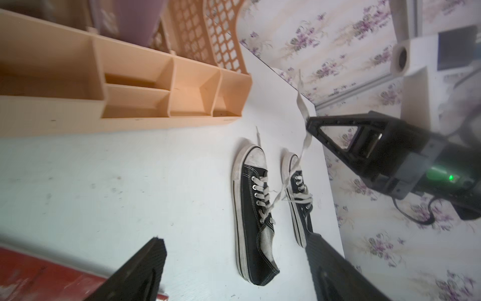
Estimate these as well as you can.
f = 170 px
### Across and up/down, how far is the shoe at (x=258, y=269) from where the TCP is pointing?
A. right 3.8 centimeters, then up 23.8 centimeters
B. right 3.8 centimeters, then down 23.8 centimeters
C. left 3.8 centimeters, then up 23.8 centimeters
D. left 3.8 centimeters, then down 23.8 centimeters
B

### How far forward until the jaws are level with the shoe at (x=258, y=269)?
A. 87.5 centimeters
B. 23.4 centimeters
C. 12.1 centimeters
D. 45.3 centimeters
C

